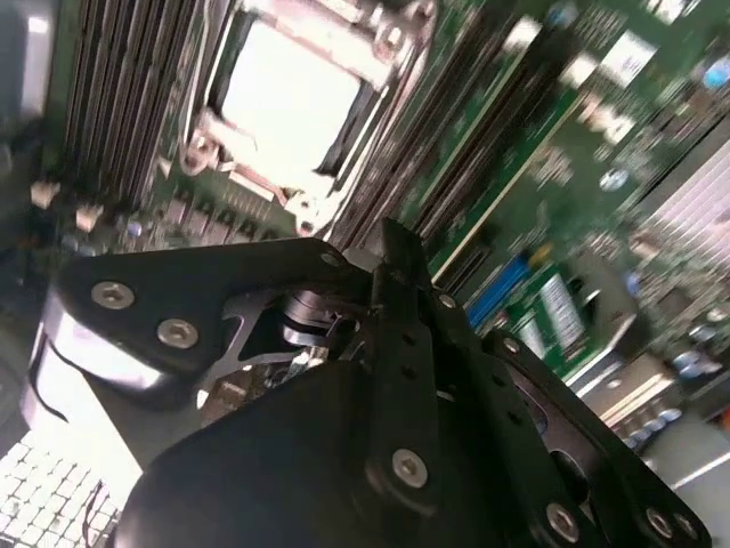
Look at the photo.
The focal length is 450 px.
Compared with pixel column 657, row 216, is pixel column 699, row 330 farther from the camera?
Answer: yes
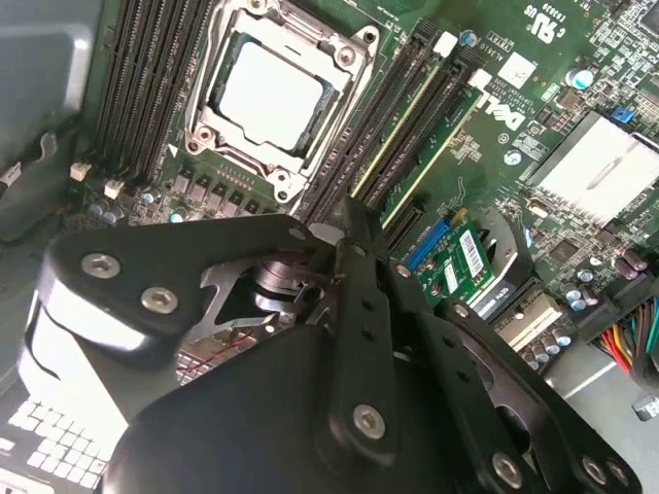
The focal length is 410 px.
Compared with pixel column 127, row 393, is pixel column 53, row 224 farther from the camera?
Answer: yes
